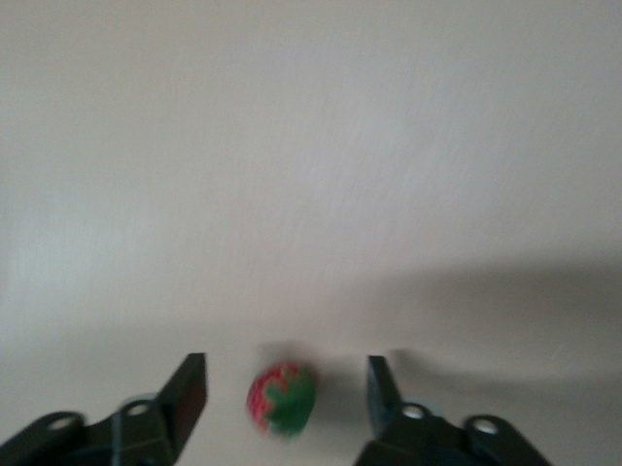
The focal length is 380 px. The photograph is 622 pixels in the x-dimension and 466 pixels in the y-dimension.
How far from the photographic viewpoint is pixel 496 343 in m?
0.149

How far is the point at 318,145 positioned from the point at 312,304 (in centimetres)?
7.4

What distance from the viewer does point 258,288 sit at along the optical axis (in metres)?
0.187

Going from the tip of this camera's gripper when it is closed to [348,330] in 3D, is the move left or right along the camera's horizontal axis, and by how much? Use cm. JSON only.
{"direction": "right", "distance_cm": 2.7}

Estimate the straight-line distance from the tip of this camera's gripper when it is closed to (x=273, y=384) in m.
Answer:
0.010

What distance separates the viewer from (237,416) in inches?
7.67

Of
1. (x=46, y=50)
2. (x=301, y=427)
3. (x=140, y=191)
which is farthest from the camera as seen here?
(x=46, y=50)

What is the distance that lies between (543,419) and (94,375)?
0.243m

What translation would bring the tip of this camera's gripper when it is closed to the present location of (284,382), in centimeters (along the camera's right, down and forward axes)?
(-0.2, 0.6, 0.3)

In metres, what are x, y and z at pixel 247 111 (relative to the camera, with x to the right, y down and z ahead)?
(-0.032, -0.061, 0.184)

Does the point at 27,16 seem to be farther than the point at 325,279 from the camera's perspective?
Yes

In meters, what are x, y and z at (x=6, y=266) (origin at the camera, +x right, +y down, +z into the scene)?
(-0.213, 0.022, 0.259)

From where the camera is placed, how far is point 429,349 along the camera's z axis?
6.24 inches

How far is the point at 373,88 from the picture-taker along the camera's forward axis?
0.162 m

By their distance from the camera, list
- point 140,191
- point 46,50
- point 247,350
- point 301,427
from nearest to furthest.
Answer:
point 301,427 → point 247,350 → point 140,191 → point 46,50

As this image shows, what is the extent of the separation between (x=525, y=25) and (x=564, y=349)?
123mm

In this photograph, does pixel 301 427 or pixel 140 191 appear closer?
pixel 301 427

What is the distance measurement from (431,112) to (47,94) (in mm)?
235

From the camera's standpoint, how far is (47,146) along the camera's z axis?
0.238m

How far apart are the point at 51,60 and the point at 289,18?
0.163m

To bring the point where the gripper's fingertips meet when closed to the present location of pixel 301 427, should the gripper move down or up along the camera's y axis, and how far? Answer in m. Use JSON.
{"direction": "down", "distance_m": 0.027}

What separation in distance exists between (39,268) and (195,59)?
6.83 inches

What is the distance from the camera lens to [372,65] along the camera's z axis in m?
0.161

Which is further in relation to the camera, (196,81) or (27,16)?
(27,16)

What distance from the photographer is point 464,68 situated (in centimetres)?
14.8

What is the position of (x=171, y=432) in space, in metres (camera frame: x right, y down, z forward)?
(-0.045, 0.063, 0.119)

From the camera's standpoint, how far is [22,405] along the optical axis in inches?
10.19
